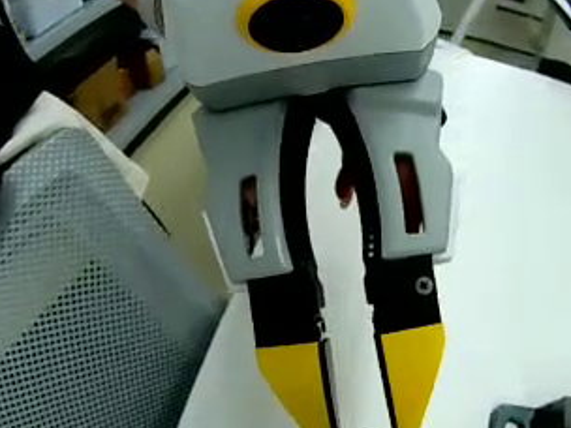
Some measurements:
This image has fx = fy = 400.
Tell me how far into the scene the surface at <156, 134> sits, measured from the camera. In cm, please.
That's 173.9 cm.

From the camera's viewpoint, is the surface at <459, 119> closer in than the surface at <543, 42>?
Yep

What's the distance to the surface at <444, 413> from the camera position in cm?
Around 20.0 cm.

need distance the surface at <444, 413> to the surface at <459, 119>
In cm, please.
Somewhere around 31.7 cm.

Give me the depth of the surface at <318, 141>. In cm, please.
It's about 38.1 cm away.

Depth to the surface at <489, 100>, please. In cm, please.
Roughly 42.9 cm from the viewpoint.

